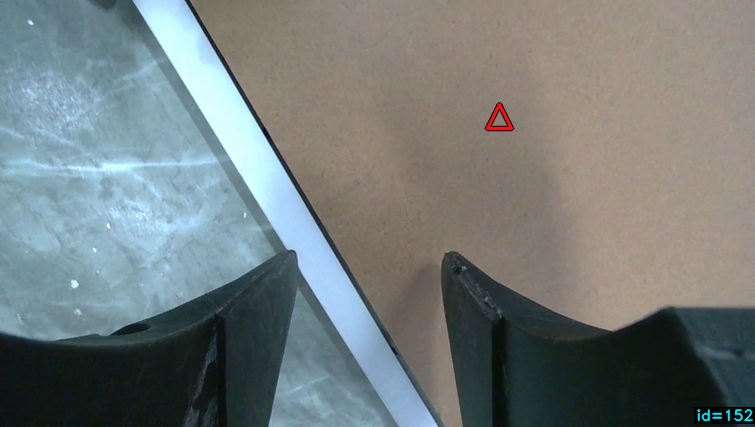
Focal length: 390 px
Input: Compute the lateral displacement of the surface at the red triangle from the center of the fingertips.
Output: 0.05 m to the right
